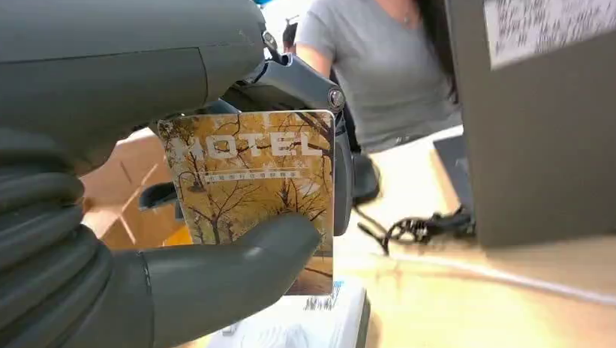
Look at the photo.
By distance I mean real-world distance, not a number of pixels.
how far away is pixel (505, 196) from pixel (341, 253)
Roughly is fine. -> Around 13 centimetres
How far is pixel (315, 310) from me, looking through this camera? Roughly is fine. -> Around 18 centimetres
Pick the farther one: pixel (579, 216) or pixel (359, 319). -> Pixel (579, 216)
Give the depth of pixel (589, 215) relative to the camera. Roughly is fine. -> Around 19 centimetres
